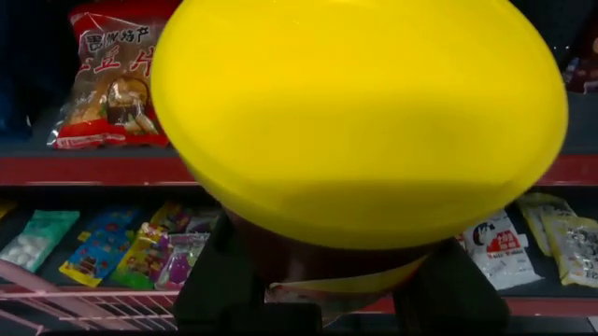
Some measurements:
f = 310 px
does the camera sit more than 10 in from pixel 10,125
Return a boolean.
true
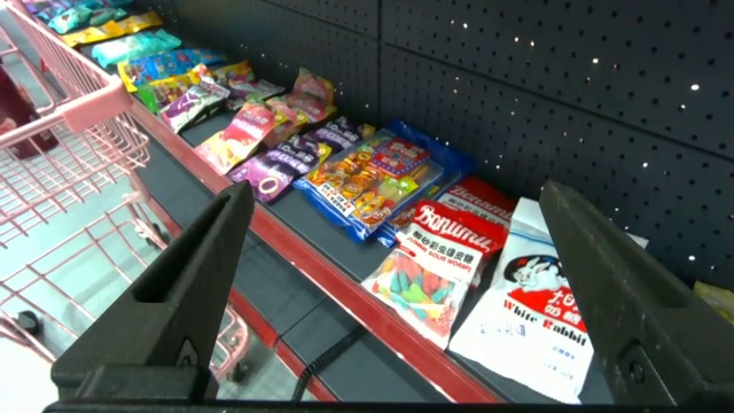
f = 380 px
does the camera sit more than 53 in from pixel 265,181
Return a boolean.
false
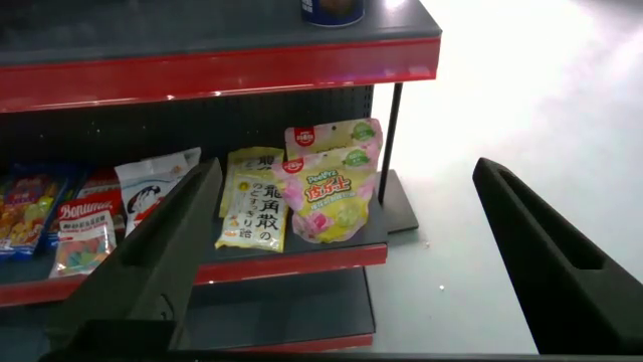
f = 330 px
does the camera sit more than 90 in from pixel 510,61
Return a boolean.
false
